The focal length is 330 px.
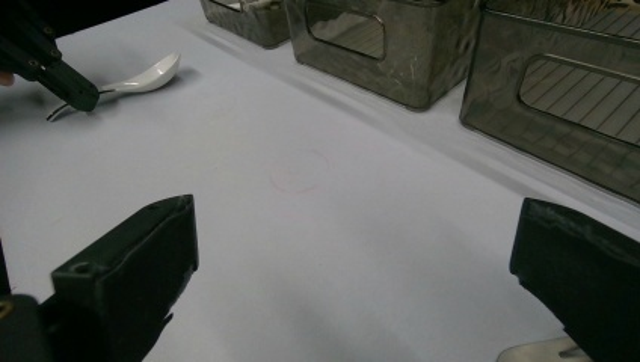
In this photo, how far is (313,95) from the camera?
27.4cm

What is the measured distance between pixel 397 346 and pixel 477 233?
0.07m

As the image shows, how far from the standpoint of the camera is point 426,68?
0.709 feet

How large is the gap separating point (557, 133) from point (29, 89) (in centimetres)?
49.7

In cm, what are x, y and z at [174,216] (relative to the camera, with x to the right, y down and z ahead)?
(-3.4, 0.8, 7.8)

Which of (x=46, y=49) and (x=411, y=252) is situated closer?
(x=411, y=252)

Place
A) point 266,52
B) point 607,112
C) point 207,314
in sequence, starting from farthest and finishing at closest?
point 266,52, point 607,112, point 207,314

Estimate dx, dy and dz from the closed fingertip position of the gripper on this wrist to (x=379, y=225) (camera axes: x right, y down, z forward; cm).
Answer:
(2.4, 1.8, 6.7)

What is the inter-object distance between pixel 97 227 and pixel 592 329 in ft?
0.80

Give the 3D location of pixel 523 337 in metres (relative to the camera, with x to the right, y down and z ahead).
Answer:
(0.083, 0.064, 0.132)

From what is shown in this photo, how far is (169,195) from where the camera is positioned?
218 millimetres

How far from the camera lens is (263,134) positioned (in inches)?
9.78

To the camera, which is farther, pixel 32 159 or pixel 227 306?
pixel 32 159

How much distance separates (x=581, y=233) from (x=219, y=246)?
164 mm

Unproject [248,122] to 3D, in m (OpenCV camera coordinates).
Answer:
(-0.057, -0.046, 0.261)

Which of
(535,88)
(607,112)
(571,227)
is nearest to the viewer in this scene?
(571,227)

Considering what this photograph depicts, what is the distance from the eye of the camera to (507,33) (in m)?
0.17

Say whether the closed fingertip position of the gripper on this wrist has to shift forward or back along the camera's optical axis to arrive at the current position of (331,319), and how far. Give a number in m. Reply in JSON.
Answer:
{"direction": "forward", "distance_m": 0.036}

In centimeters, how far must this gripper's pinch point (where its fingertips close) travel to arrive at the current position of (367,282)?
6.4

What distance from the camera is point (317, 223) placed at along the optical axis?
0.609ft

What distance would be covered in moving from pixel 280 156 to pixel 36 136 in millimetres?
239

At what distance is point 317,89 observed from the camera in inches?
10.99

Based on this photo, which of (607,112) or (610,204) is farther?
(607,112)

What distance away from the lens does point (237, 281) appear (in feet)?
0.55

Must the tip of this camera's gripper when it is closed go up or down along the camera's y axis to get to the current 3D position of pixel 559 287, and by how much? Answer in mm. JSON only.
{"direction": "down", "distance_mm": 17}

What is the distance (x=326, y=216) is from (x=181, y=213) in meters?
0.12

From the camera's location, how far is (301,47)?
0.30 m
